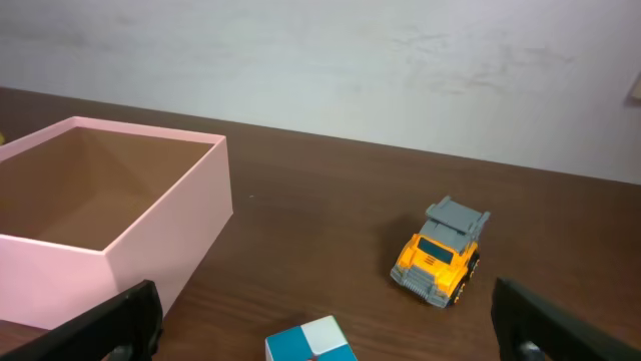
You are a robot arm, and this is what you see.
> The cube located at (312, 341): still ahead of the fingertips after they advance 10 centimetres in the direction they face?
no
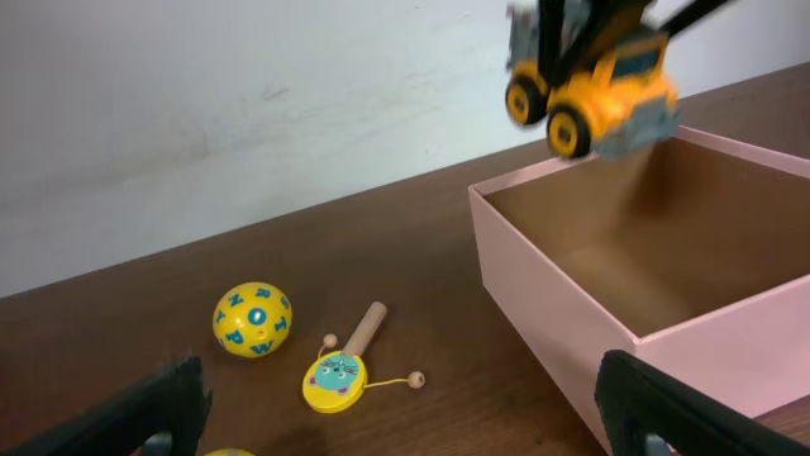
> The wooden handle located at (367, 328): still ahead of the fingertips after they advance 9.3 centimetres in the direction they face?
yes
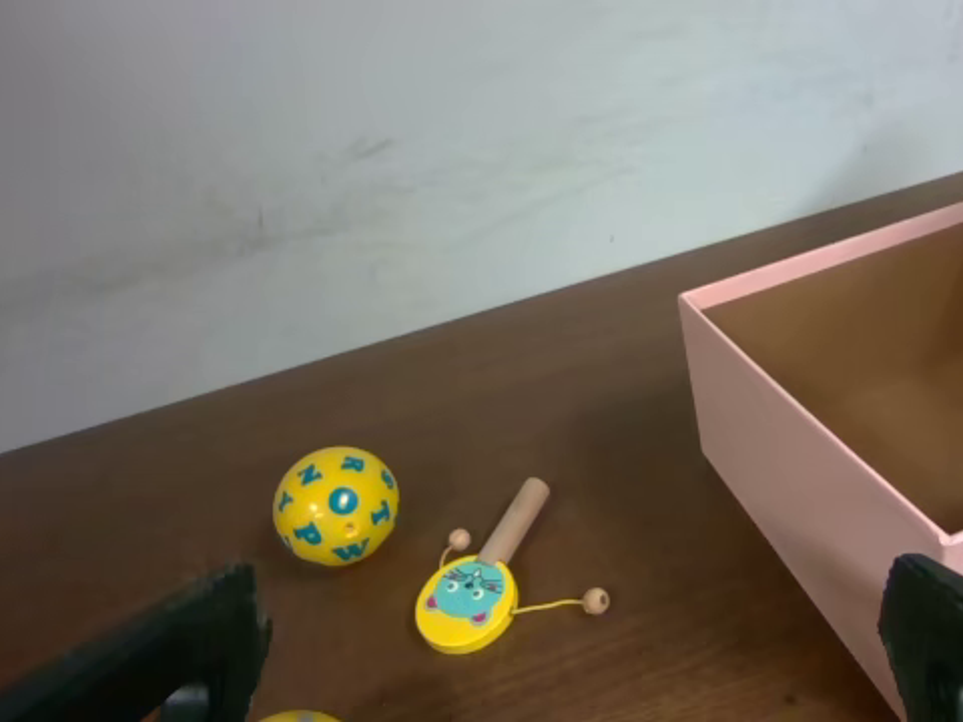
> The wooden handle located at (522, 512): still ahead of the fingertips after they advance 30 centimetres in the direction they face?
no
